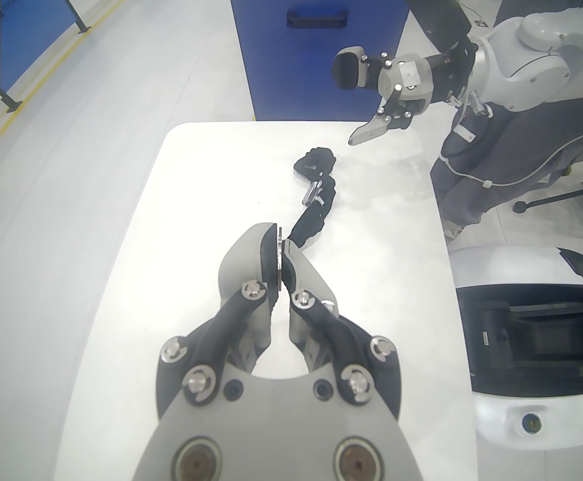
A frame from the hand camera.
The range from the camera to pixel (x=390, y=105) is 10.3 in.
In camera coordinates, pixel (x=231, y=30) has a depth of 77.1 in.
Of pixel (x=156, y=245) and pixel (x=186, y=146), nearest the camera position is pixel (x=156, y=245).
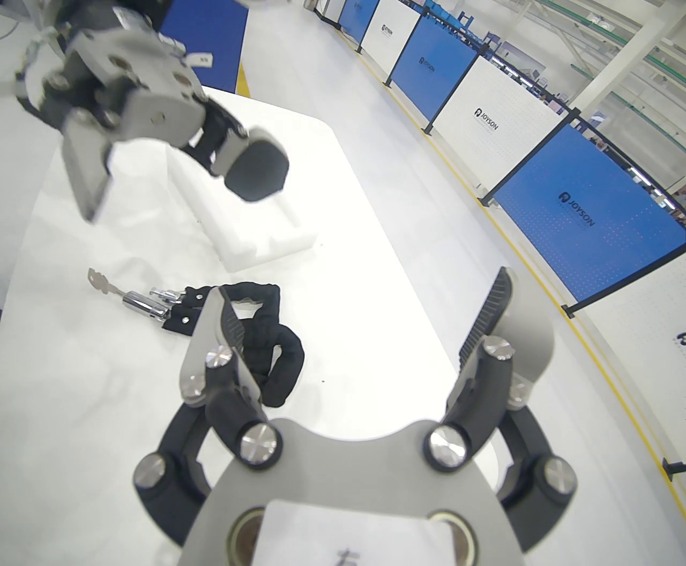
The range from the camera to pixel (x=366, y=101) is 132.9 in.
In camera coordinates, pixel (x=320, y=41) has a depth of 165.6 in.
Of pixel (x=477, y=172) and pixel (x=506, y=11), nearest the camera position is pixel (x=477, y=172).
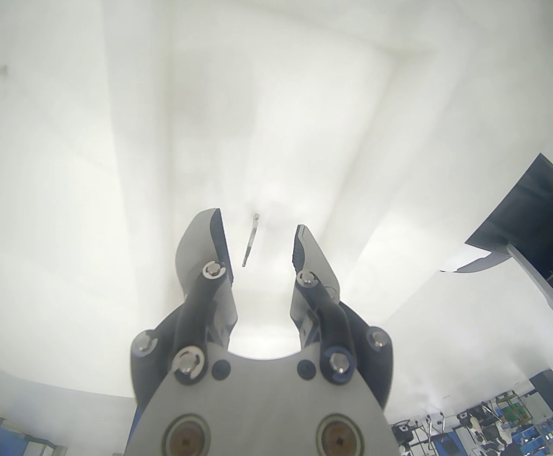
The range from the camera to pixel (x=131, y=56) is 4.3 in.
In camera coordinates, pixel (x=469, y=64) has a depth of 4.8 in.
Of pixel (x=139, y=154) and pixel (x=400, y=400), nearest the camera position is pixel (x=139, y=154).
